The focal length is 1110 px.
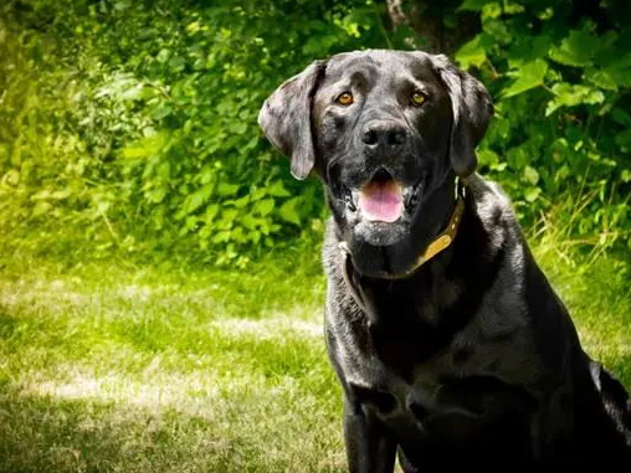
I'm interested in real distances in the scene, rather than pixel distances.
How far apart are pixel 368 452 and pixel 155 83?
16.0 ft

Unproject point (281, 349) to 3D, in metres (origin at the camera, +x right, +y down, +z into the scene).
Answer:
(-0.15, 0.50, 4.90)

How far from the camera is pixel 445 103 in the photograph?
2902 mm

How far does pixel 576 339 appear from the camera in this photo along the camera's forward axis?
3.08 metres

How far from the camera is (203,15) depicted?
7.19m

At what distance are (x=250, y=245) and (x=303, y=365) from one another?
7.76 ft

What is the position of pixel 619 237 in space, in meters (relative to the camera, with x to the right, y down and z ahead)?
(1.69, 0.01, 6.16)

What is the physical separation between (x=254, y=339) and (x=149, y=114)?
286 cm

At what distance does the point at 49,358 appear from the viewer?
491 centimetres

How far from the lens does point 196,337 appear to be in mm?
5206

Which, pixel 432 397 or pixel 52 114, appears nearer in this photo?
pixel 432 397

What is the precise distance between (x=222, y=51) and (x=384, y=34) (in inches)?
43.3

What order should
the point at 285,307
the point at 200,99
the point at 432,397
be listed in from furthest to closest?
the point at 200,99, the point at 285,307, the point at 432,397

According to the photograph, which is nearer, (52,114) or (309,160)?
(309,160)

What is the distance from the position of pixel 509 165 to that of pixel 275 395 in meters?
2.61

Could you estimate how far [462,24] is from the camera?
714cm

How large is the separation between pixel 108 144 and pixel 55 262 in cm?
124

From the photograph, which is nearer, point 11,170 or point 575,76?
point 575,76

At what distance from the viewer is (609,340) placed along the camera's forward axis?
16.3ft

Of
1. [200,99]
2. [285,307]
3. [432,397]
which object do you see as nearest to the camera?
[432,397]

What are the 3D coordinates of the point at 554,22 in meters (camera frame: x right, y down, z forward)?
(1.32, -1.18, 6.13)

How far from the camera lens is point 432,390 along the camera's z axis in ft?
9.17

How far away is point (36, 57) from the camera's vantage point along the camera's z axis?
27.5ft
